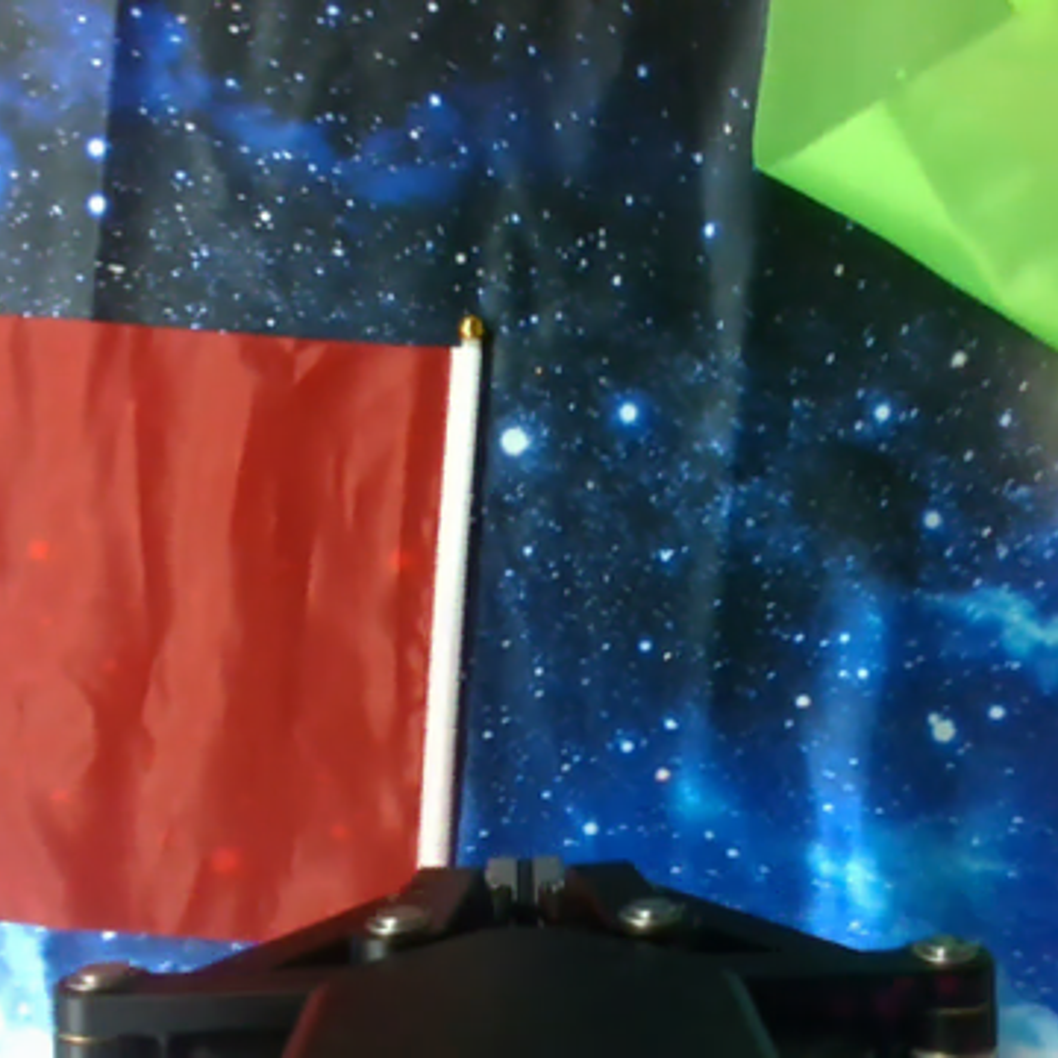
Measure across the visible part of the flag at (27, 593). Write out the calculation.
Physical size ≈ 19.6 cm
Endpoints: (8, 917), (44, 321)
Apparent size = sqrt((44 - 8)^2 + (917 - 321)^2) = 597 px
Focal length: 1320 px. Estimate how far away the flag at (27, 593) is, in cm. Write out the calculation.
Distance = focal length * physical size / apparent size = 1320 * 19.6 / 597 = 43.3 cm
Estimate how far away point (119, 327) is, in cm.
43.4
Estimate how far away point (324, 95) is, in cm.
43.2
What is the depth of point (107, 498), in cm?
43.5
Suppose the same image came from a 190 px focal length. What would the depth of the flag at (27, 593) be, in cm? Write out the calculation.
Distance = focal length * physical size / apparent size = 190 * 19.6 / 597 = 6.2 cm
